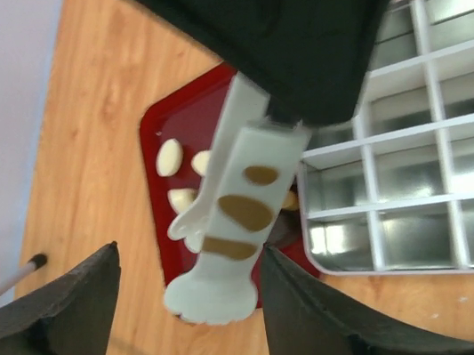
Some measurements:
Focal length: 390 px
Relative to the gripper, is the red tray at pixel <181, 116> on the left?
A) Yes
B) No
A
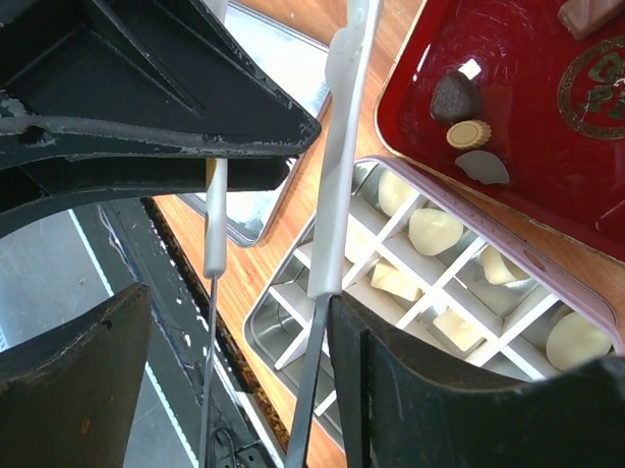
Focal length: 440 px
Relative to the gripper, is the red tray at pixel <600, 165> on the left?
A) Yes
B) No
B
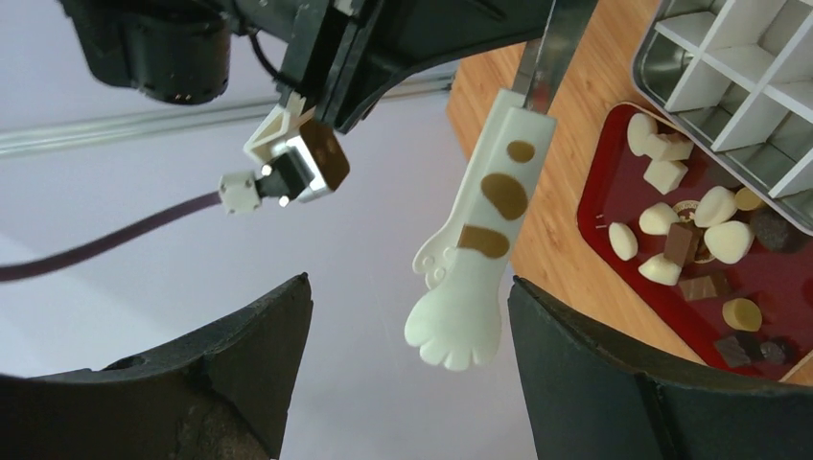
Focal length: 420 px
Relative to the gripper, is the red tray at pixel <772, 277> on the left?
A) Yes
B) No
B
